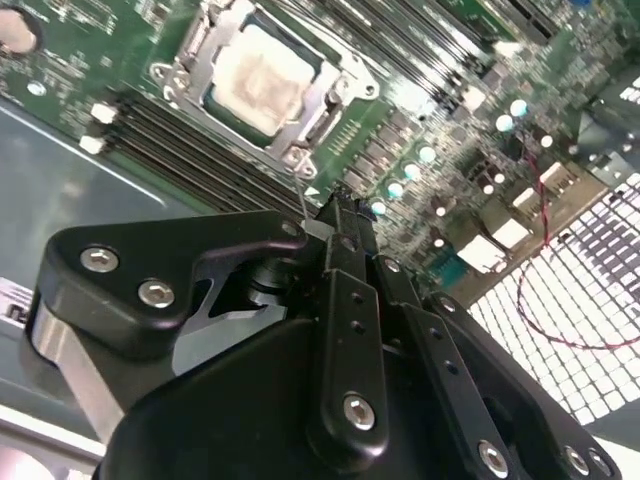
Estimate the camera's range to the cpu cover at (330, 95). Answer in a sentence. That's 204 mm.
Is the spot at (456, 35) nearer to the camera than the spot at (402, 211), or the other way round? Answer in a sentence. It's the spot at (456, 35).
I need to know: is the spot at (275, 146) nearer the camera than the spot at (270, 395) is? No.
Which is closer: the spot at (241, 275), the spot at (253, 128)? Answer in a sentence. The spot at (241, 275) sits closer.
